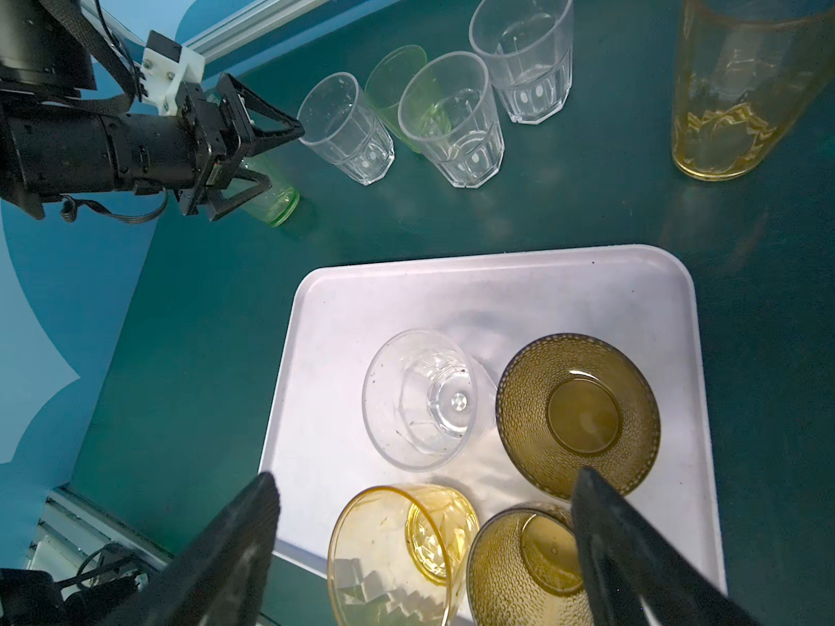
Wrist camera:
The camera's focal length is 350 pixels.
Could you tell me the side and height adjustment to line the gripper up with the tall amber tumbler at (761,55) (centimetres)? Round it. Answer: right by 17, up by 11
How far ahead of the fingertips is the tall amber tumbler at (761,55), measured along the gripper's pointing direction (centimetres)? Round it. Leave out the unit. Answer: 14
